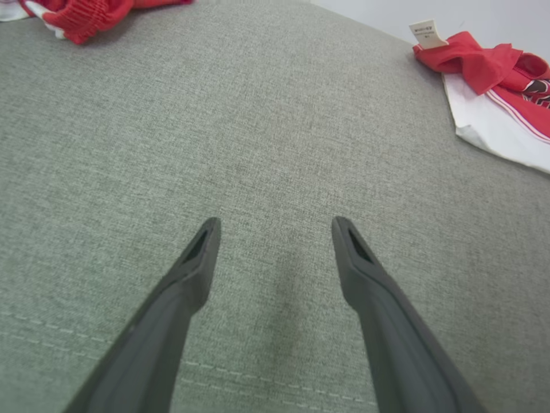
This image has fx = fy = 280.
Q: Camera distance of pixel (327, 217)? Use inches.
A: About 5.7 inches.
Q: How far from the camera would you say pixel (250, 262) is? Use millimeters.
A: Close to 127 millimeters.
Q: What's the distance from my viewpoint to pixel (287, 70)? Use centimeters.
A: It's about 19.6 centimeters away.
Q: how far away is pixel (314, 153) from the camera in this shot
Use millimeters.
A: 162 millimeters or so.
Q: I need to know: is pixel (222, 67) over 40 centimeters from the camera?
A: Nope
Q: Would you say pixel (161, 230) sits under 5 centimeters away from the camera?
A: Nope
